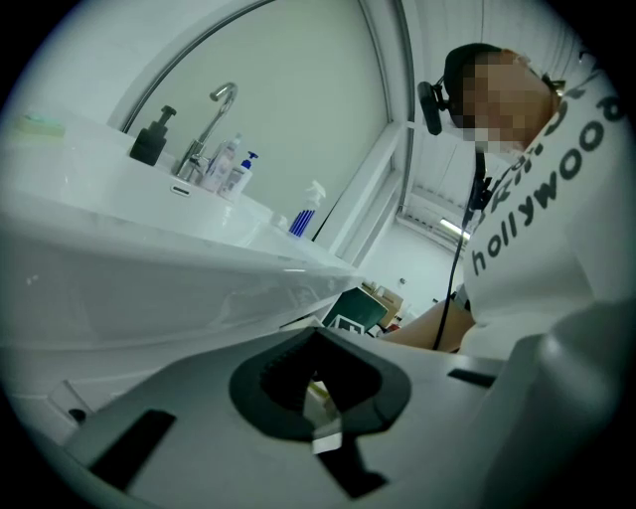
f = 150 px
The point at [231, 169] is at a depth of 39 cm.
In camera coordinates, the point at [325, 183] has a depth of 119 cm.
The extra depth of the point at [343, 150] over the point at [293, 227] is 50 cm.
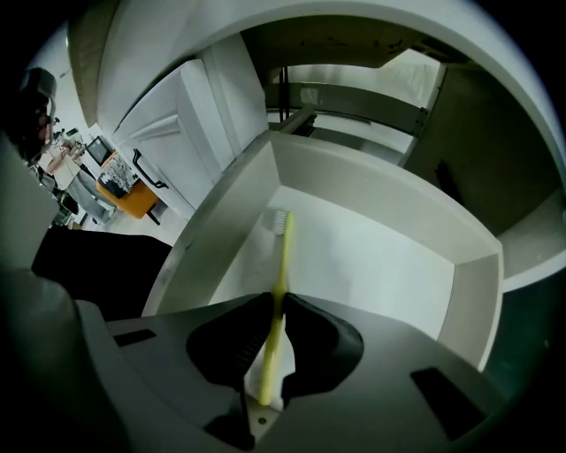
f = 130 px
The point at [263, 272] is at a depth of 12 cm.
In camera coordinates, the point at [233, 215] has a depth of 11 cm.
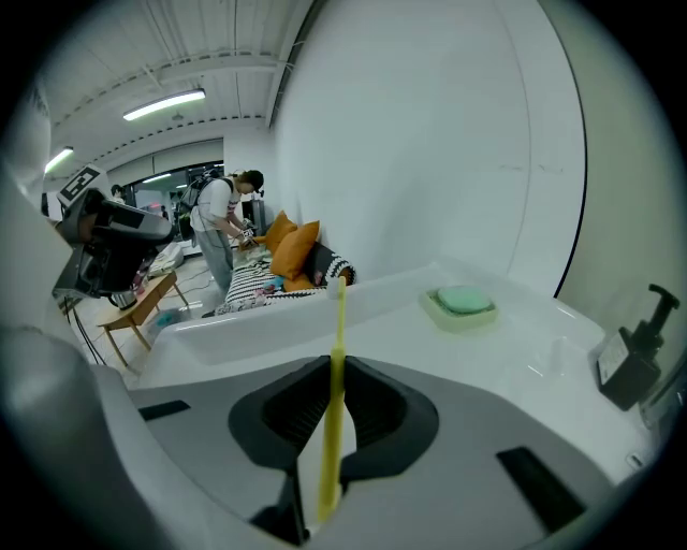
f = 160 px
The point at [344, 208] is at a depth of 70 cm.
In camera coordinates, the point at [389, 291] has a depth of 25 cm.
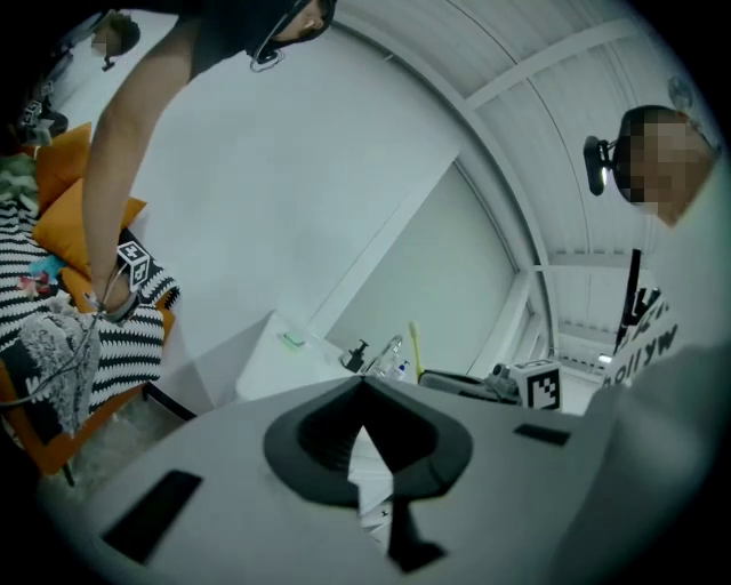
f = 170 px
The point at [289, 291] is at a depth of 67 cm.
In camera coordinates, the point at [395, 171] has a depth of 81 cm.
